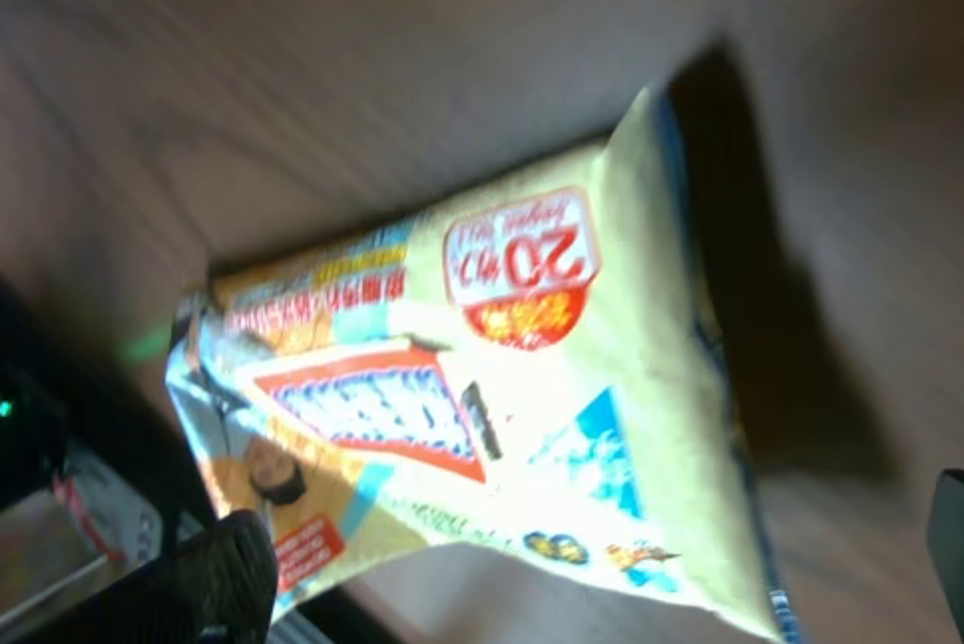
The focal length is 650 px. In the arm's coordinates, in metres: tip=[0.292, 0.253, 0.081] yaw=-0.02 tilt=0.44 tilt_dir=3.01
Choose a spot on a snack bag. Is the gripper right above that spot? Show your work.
Snack bag: pixel (447, 381)
Going straight down, the gripper lands at: (687, 385)
Error right in the image ≈ -0.064 m
Error up in the image ≈ -0.014 m
Image right, in the arm's axes = (cos(yaw), sin(yaw)) = (cos(-0.02), sin(-0.02)) = (1.000, -0.020)
Image up, in the arm's axes = (-sin(yaw), cos(yaw)) = (0.020, 1.000)
Move = error right × image right + error up × image up = -0.064 × (1.000, -0.020) + (-0.014) × (0.020, 1.000) = (-0.064, -0.013) m
New position = tip + move = (0.292, 0.253) + (-0.064, -0.013) = (0.228, 0.240) m
Distance to move = √((-0.064)² + (-0.013)²) = 0.065 m
Lined up (within 0.02 m)? 0.065 ≥ 0.02, so no
